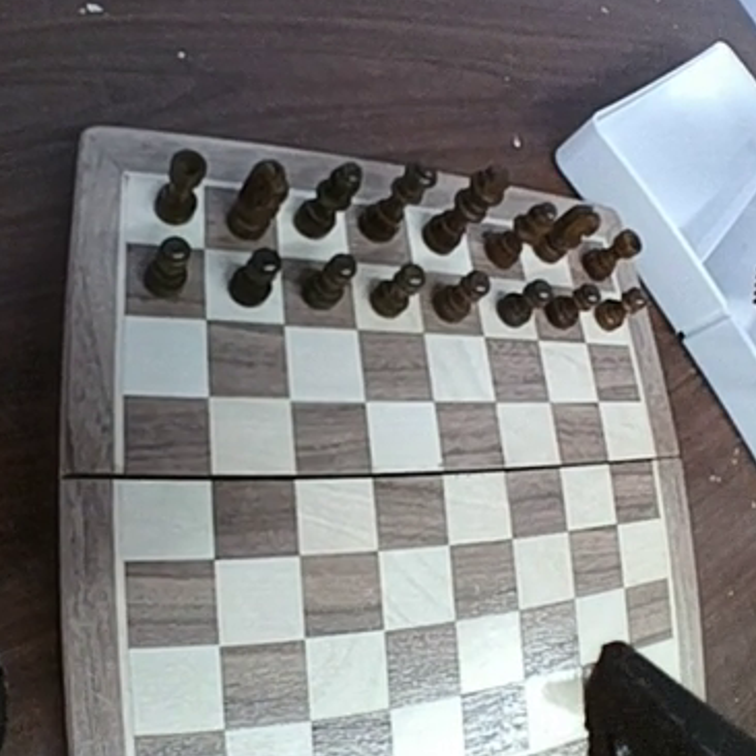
1. How far does the hand need to go straight ahead to be even with the board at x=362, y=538? (in cm) Format: JSON
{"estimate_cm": 13.0}
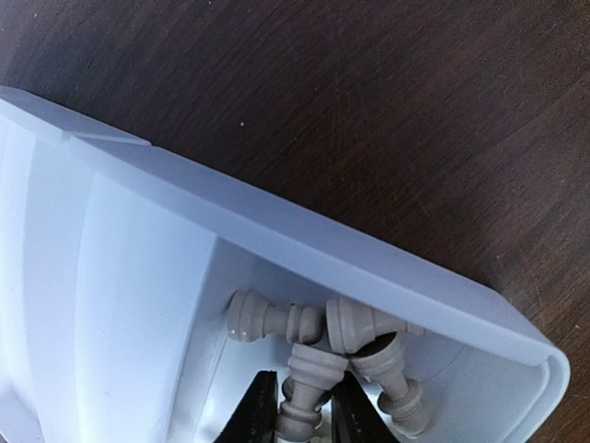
2. How far does the hand need to go straight ahead to be even with the white plastic tray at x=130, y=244? (in cm) Format: JSON
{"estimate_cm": 3.3}
